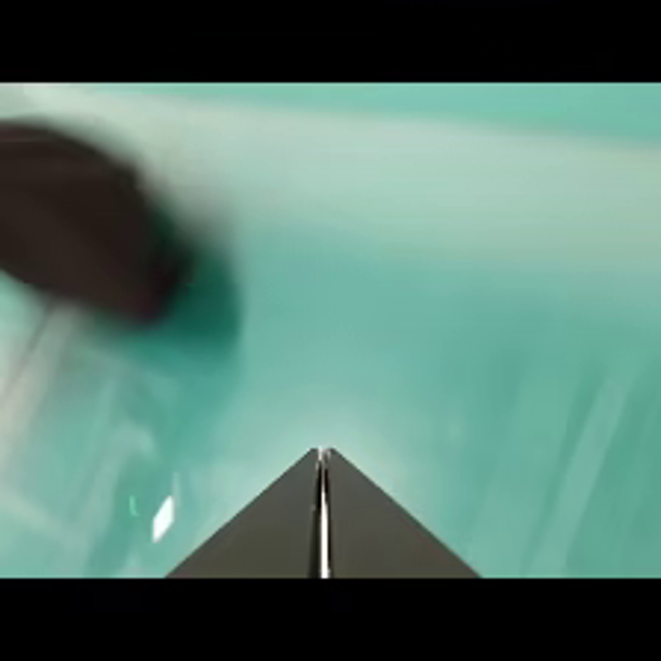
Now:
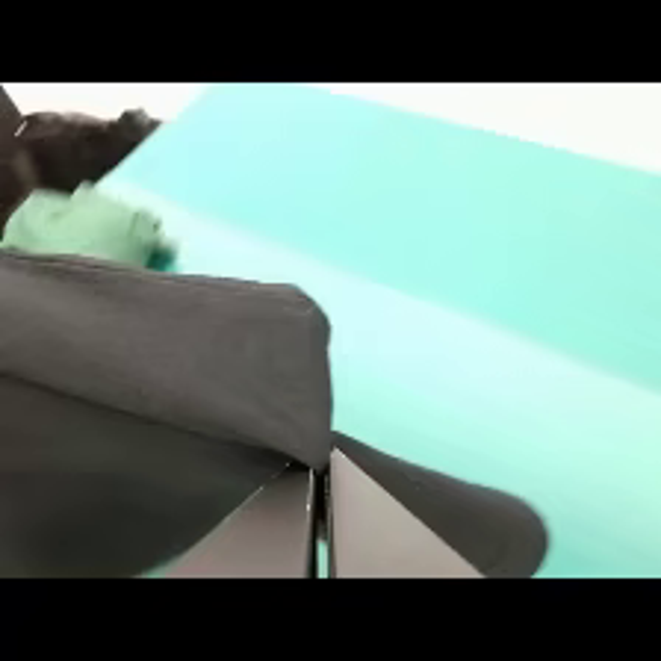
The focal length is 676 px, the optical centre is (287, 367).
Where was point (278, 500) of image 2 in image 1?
on the gripper
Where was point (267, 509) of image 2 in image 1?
on the gripper
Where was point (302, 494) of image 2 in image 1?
on the gripper
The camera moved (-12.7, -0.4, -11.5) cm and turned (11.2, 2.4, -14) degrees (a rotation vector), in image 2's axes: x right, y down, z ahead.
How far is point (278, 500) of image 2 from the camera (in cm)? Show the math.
In image 1: it moves with the camera, so can't triangulate
Depth ≈ 13.2 cm
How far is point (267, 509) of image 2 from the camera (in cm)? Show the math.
In image 1: it moves with the camera, so can't triangulate
Depth ≈ 12.8 cm
